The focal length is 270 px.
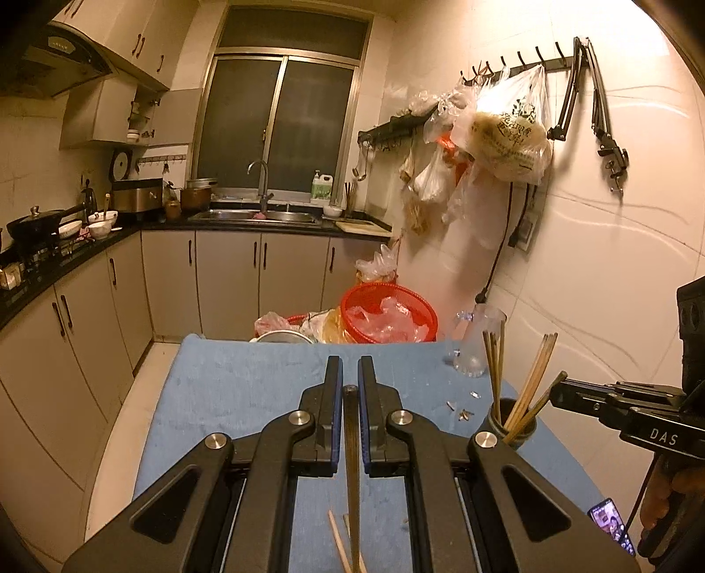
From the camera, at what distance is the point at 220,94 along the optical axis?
1394mm

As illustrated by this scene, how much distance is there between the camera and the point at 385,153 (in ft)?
5.009

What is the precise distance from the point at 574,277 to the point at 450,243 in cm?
53.8

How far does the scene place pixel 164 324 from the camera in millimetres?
1383

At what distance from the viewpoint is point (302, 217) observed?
62.45 inches

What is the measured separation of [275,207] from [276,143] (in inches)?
19.72

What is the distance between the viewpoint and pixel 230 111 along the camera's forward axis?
1.479 metres

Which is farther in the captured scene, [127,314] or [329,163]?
[329,163]

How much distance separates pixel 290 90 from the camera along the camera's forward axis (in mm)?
1520

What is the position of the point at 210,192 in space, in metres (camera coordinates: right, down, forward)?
(-0.933, -0.674, 1.544)

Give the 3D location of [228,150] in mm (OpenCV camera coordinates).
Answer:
(-877, -1028, 1604)

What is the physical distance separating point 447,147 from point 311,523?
3.199 feet

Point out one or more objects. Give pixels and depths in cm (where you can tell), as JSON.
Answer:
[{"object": "blue cloth", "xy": [247, 397], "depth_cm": 39.5}, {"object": "dark chopstick", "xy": [351, 463]}]

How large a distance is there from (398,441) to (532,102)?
0.750 meters

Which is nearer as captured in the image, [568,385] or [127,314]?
[568,385]

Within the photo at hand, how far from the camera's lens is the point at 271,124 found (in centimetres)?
160.1

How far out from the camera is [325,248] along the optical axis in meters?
1.441

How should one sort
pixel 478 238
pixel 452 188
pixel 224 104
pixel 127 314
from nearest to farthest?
pixel 478 238 < pixel 452 188 < pixel 127 314 < pixel 224 104
